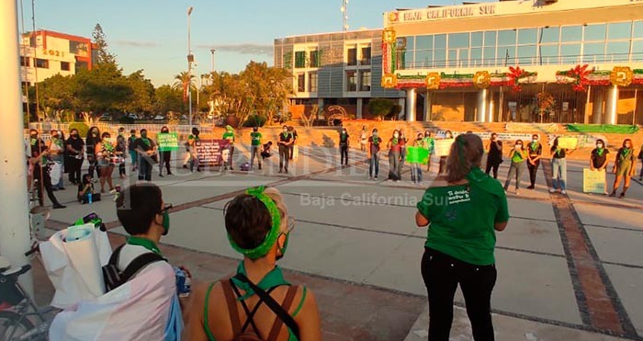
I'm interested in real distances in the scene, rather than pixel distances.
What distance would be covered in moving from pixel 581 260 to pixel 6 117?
269 inches

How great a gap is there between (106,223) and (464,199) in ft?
21.7

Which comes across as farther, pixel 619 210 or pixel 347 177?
pixel 347 177

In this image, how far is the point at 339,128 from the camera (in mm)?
34010

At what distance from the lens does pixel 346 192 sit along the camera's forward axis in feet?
37.8

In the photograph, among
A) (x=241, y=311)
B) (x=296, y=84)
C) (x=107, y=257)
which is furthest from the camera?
(x=296, y=84)

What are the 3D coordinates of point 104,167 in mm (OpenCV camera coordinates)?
(-5080, -66, 10294)

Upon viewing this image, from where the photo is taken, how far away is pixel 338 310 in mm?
4479

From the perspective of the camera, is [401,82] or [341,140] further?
[401,82]

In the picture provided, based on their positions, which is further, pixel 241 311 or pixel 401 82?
pixel 401 82

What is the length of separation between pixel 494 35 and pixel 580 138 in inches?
474

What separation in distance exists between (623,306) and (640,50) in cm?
3340

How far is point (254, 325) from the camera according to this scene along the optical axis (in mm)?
1581

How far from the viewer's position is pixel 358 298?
15.7 ft

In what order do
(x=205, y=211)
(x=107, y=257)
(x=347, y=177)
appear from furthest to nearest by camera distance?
(x=347, y=177) → (x=205, y=211) → (x=107, y=257)

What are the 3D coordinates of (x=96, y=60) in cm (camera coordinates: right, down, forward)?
(-3595, -1765, 7026)

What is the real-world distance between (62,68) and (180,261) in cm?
6912

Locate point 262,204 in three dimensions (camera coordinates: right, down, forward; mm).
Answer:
(-226, 128, 1705)

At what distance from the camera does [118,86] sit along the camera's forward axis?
45.8 metres

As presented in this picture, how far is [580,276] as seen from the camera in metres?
5.72

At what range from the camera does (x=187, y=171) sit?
1517 centimetres

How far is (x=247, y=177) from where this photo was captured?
1392cm

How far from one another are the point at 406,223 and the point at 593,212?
4329 mm
